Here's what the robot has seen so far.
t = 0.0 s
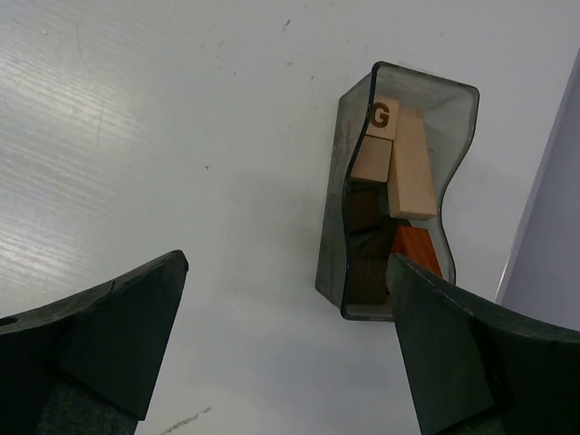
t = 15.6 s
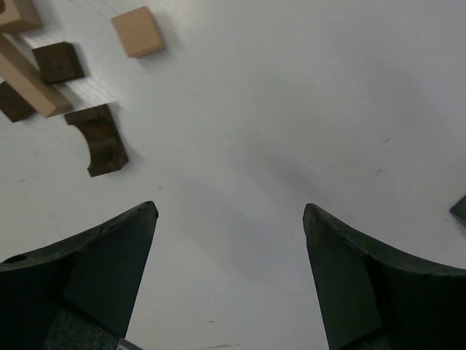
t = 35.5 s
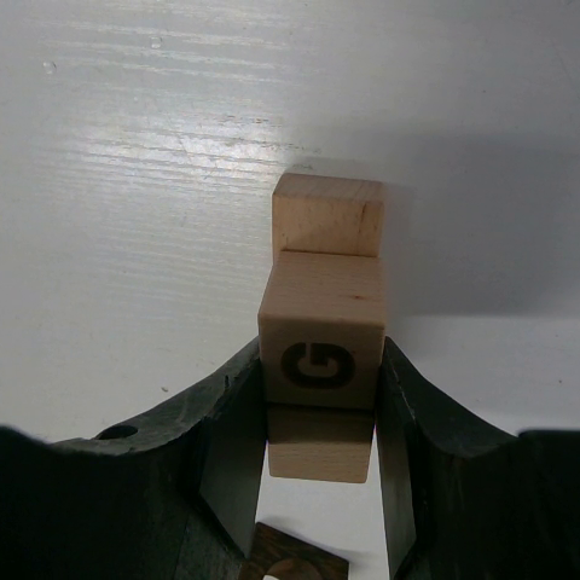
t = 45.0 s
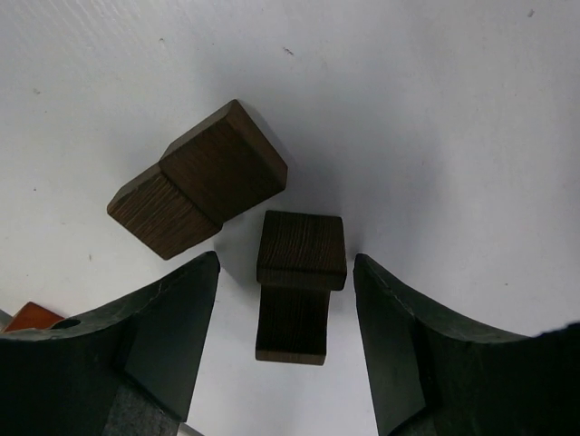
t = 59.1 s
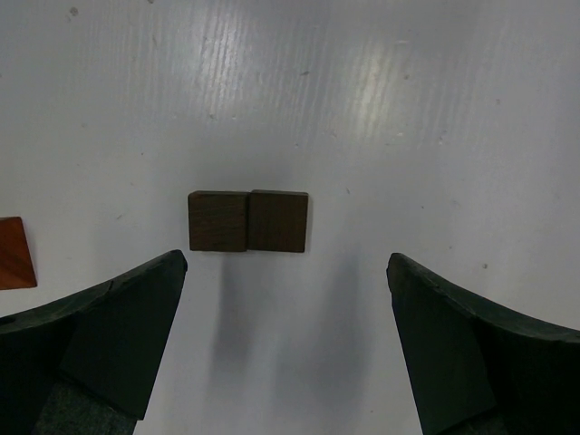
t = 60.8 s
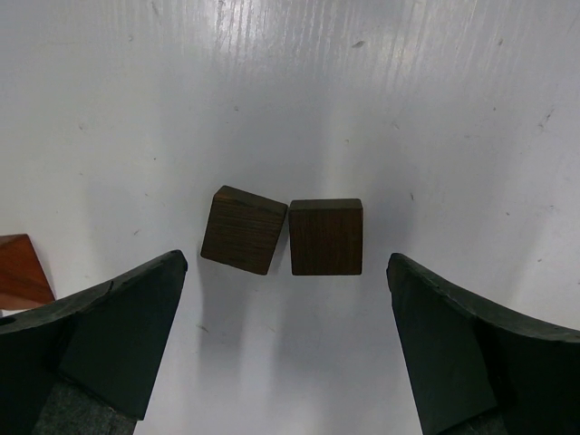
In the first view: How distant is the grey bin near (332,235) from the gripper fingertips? 10.8 cm
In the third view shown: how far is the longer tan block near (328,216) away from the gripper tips 4.3 cm
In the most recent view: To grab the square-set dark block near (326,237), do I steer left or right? right
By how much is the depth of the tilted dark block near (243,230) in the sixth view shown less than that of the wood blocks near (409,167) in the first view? 10.7 cm
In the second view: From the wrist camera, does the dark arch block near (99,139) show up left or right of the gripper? left
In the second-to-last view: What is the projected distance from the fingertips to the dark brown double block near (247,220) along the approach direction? 3.2 cm
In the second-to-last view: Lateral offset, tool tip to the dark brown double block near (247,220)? left: 2.0 cm
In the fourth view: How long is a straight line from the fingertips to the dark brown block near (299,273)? 3.1 cm
